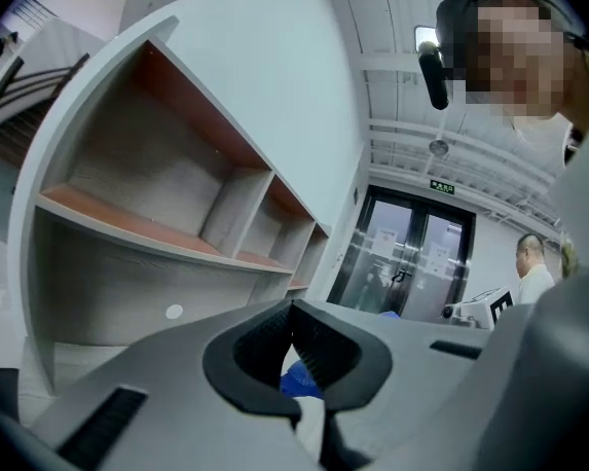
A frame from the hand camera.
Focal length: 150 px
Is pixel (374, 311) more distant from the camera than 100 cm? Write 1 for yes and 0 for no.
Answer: 1
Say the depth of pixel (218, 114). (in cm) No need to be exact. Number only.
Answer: 18
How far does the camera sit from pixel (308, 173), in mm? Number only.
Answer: 694
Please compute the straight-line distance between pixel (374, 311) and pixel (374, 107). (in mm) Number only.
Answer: 2627
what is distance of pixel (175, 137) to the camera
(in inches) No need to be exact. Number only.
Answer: 9
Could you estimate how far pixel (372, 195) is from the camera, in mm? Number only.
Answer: 2401
